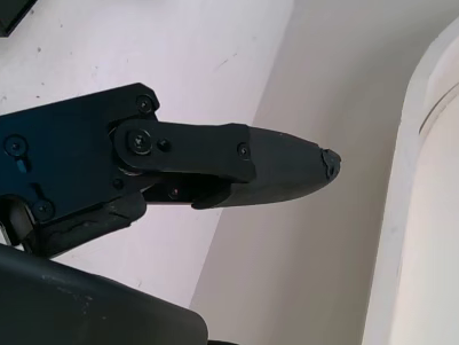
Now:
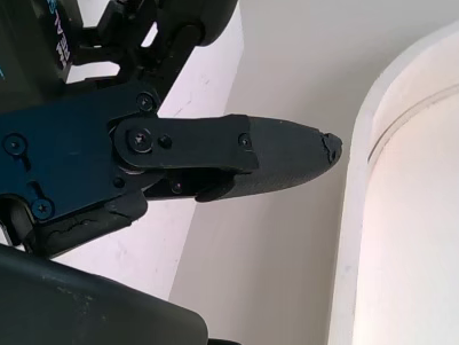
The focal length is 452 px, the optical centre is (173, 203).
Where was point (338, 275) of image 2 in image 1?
[379, 238]
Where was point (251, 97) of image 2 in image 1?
[299, 61]
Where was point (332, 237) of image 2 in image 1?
[376, 203]
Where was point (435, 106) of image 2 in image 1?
out of view
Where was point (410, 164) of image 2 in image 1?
out of view
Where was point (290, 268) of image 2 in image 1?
[330, 232]
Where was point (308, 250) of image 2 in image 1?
[350, 214]
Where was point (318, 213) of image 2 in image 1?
[363, 178]
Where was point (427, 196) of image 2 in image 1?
out of view
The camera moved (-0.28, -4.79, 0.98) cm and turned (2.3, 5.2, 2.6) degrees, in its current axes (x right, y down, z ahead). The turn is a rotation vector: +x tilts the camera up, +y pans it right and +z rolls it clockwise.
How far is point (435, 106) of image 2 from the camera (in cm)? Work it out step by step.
In image 1: out of view, so can't triangulate
Estimated depth ≈ 98.4 cm
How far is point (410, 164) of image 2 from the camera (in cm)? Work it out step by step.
In image 1: out of view, so can't triangulate
Estimated depth ≈ 94.0 cm
